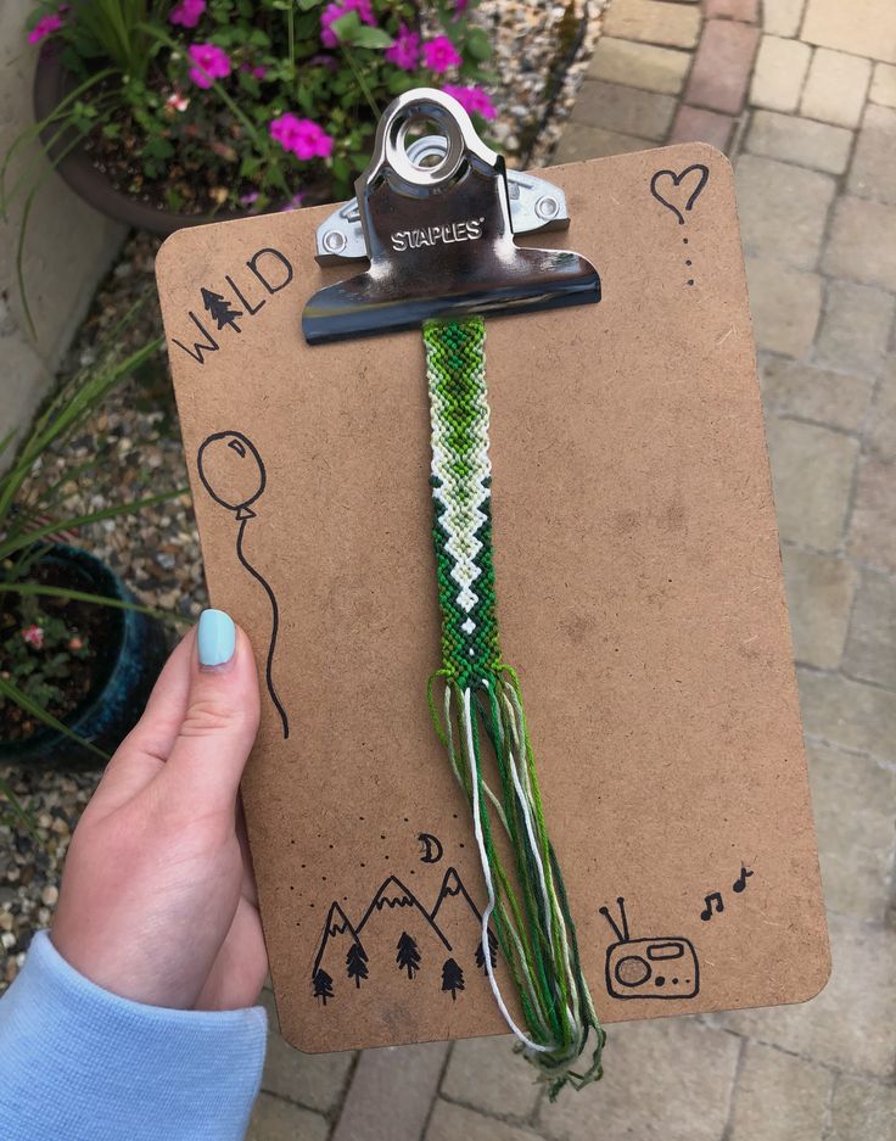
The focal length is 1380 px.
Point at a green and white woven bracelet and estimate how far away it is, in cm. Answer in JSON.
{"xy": [497, 725], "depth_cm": 36.9}
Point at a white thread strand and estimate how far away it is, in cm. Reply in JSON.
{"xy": [488, 882], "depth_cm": 37.1}
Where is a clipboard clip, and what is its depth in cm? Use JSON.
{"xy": [441, 231], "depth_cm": 36.5}
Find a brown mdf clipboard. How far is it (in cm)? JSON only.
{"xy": [571, 620], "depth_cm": 37.6}
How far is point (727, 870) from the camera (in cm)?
37.4
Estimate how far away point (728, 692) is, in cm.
37.6
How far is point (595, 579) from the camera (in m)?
0.38
